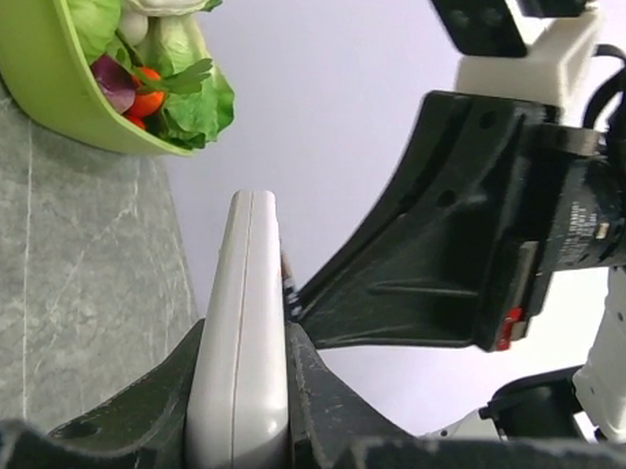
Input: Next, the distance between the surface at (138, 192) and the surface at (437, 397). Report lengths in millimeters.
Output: 551 millimeters.
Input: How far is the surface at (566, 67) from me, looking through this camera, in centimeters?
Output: 21.4 centimeters.
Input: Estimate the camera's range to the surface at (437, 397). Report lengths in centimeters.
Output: 84.7 centimeters.
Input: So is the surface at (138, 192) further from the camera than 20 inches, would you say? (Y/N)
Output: Y.
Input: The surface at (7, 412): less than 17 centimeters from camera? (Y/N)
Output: N.
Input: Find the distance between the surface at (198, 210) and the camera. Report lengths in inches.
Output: 34.3 inches.
